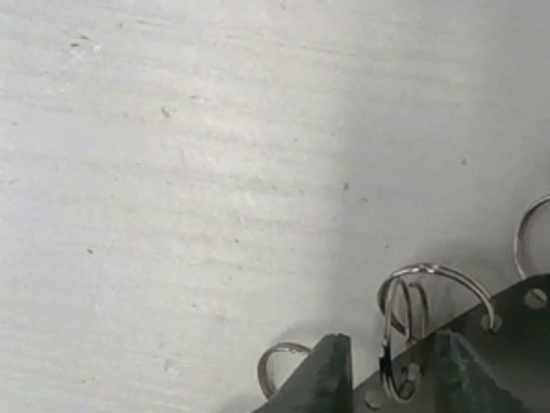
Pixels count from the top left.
the surface at [513, 126] distance to camera - 14.7 centimetres
true distance the surface at [325, 34] to the surface at [275, 102] - 1.7 centimetres
depth of the surface at [463, 195] - 15.3 centimetres
sensor-to-surface at [275, 102] distance - 16.1 centimetres
dist the surface at [373, 63] to the surface at [513, 126] - 2.9 centimetres
3D distance between the surface at [526, 386] and the surface at [463, 195] - 4.0 centimetres
the surface at [526, 386] z distance from camera - 15.0 centimetres
